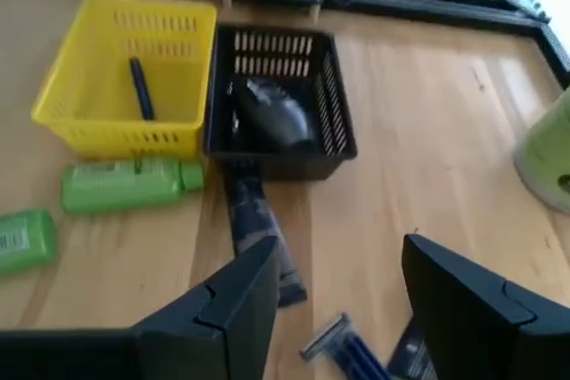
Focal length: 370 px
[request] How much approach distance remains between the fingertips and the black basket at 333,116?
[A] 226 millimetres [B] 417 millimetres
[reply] A
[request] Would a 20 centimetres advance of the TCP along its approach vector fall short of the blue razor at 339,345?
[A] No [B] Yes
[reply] A
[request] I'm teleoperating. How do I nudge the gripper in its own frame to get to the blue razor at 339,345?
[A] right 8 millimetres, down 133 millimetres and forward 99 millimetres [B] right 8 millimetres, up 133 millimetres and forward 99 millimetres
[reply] A
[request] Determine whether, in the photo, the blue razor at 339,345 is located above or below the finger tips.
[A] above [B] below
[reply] B
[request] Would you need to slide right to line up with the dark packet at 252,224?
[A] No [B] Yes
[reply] A
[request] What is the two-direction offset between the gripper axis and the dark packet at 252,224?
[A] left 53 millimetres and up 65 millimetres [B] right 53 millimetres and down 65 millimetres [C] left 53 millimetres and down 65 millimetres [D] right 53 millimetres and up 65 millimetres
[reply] C
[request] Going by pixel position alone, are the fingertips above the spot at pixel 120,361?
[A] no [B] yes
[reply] B
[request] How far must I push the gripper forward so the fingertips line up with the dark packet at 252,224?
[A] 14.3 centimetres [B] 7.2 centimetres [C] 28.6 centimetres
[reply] A
